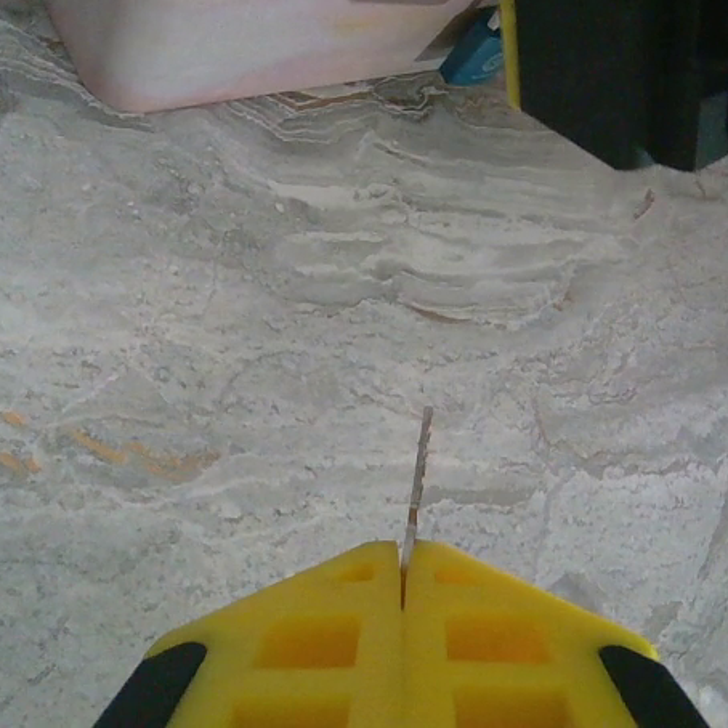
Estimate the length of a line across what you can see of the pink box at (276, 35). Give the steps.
Physical size ≈ 11.8 cm
Edges: (61, 35), (456, 35)
Size in pixels = 456 - 61 = 395 px
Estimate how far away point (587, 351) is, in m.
0.236
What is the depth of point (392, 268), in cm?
19.8
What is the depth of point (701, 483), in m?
0.251
